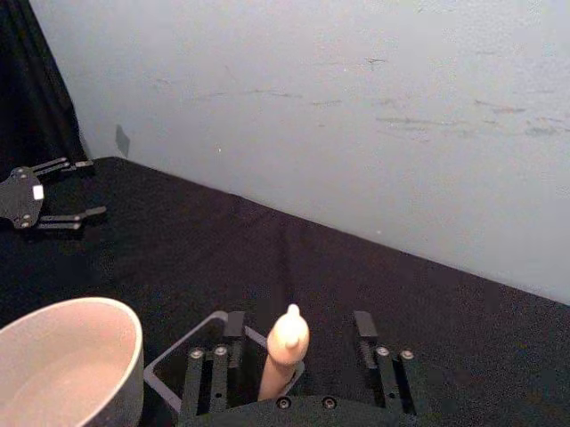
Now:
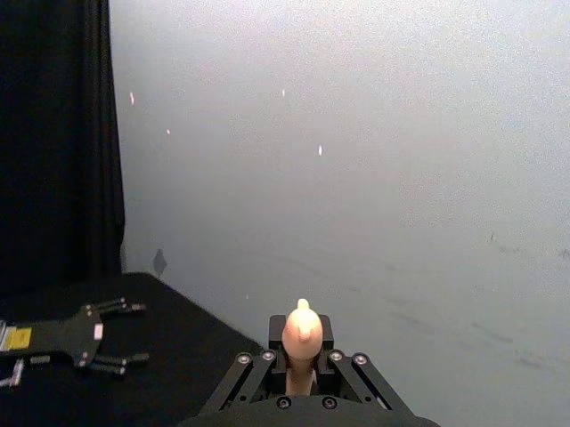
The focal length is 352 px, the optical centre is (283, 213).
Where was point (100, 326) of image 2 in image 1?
[39, 187]
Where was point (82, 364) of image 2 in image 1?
[25, 225]
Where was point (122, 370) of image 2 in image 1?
[76, 226]
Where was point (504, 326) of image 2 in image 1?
[514, 95]
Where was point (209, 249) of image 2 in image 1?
[167, 106]
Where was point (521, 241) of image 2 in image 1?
out of view
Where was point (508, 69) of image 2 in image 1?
out of view
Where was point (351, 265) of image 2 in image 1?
[326, 73]
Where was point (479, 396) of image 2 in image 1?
[481, 186]
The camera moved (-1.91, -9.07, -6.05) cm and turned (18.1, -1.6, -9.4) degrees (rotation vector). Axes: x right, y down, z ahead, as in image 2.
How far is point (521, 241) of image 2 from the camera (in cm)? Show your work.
In image 1: out of view, so can't triangulate
Depth by eye ≈ 34.8 cm
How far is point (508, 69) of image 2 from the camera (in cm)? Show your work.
In image 1: out of view, so can't triangulate
Depth by eye ≈ 33.7 cm
